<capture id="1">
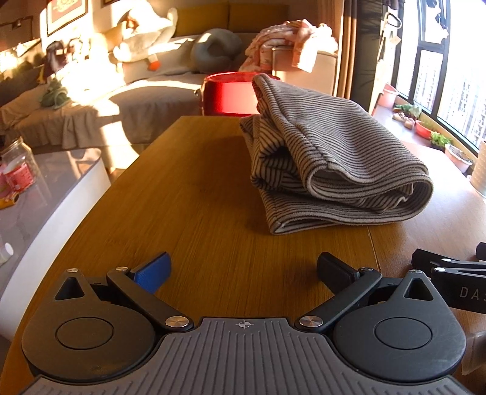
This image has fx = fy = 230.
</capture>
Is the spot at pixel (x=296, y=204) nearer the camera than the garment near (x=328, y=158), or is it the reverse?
Going with the garment near (x=328, y=158).
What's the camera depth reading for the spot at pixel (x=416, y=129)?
I'd estimate 1974 millimetres.
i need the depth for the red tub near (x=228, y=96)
Roughly 532 millimetres.
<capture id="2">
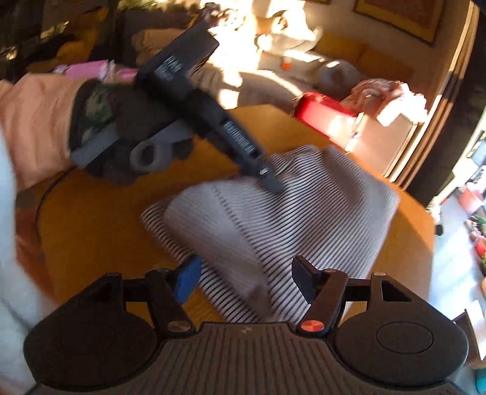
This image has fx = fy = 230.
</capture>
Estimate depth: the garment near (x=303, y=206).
Around 256 millimetres.
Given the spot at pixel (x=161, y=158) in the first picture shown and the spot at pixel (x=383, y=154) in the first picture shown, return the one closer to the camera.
The nearer one is the spot at pixel (x=383, y=154) in the first picture shown.
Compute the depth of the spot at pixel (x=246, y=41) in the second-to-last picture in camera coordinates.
I'd estimate 1147 millimetres.
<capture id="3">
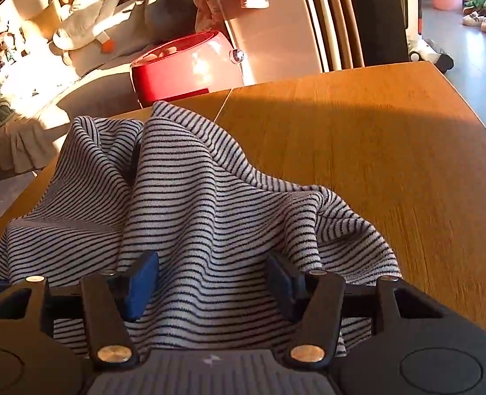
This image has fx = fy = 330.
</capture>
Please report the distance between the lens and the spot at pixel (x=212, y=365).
Roughly 53 millimetres.
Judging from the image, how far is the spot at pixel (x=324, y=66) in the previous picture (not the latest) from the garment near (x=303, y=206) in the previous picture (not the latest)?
Estimated: 1492 millimetres.
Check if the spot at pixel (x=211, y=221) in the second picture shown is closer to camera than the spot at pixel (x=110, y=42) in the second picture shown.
yes
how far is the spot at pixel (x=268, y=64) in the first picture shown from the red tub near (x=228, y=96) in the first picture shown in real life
Around 350 millimetres.
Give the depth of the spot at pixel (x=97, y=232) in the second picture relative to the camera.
I'd estimate 198 millimetres.
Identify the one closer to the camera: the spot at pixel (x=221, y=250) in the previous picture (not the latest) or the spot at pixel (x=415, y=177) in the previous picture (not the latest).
The spot at pixel (x=221, y=250) in the previous picture (not the latest), it seems.
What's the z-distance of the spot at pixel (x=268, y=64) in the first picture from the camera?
Somewhere near 742 millimetres.
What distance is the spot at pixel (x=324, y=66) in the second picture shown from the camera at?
I'd estimate 1282 millimetres.
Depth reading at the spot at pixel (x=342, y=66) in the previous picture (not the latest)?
That's 1211 millimetres.
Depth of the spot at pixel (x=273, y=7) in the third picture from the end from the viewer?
The camera is 1098 millimetres from the spot at pixel (x=273, y=7) in the third picture from the end.
